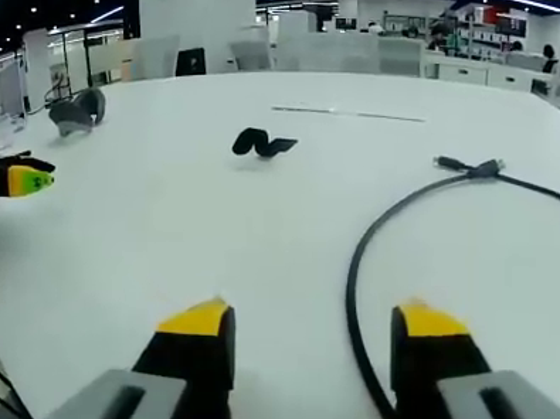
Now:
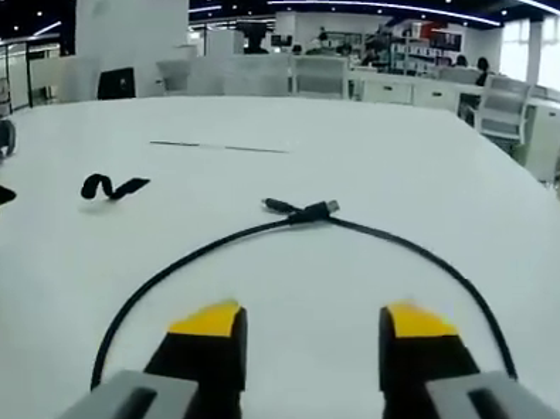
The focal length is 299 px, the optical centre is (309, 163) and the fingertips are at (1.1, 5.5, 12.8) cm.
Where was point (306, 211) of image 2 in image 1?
[481, 168]
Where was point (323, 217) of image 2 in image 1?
[493, 174]
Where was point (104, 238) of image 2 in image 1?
[264, 195]
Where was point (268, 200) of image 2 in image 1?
[441, 158]
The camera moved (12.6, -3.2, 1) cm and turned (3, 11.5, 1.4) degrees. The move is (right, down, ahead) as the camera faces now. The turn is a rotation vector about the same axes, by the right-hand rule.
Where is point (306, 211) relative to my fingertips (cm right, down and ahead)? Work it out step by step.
Same point in image 1: (481, 168)
Lens distortion: too large to triangulate
Depth ≈ 29.7 cm
Right of the camera = (x - centre x) * depth / focal length = (306 - 309) * 29.7 / 299 = -0.3 cm
Down from the camera = (y - centre y) * depth / focal length = (211 - 163) * 29.7 / 299 = 4.8 cm
Offset = (right, down, depth) - fingertips = (-0.3, 4.8, 29.7) - (1.1, 5.5, 12.8) = (-1.4, -0.7, 16.9) cm
Between the fingers? no
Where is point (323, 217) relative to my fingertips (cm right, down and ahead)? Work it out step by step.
Same point in image 1: (493, 174)
Lens distortion: too large to triangulate
Depth ≈ 30.1 cm
Right of the camera = (x - centre x) * depth / focal length = (323 - 309) * 30.1 / 299 = 1.4 cm
Down from the camera = (y - centre y) * depth / focal length = (217 - 163) * 30.1 / 299 = 5.4 cm
Offset = (right, down, depth) - fingertips = (1.4, 5.4, 30.1) - (1.1, 5.5, 12.8) = (0.3, -0.1, 17.3) cm
Between the fingers? no
